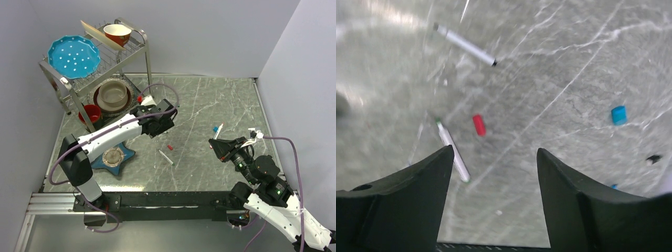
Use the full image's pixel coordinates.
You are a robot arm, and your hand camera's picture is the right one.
The green-tipped pen at (459,164) closer than the blue cap at (618,115)?
a) No
b) Yes
Answer: b)
The red cap at (479,125) closer than the point at (561,108)?
a) Yes
b) No
Answer: a)
The point at (382,99) closer than the point at (480,111)?
a) Yes
b) No
Answer: a)
The point at (555,124) closer than the black-tipped pen at (465,45)?
a) No
b) Yes
Answer: a)
The point at (357,80) closer than the point at (442,153)?
a) Yes
b) No
Answer: b)
depth of the point at (407,80)
a) 16.1 centimeters
b) 25.3 centimeters
Answer: b)
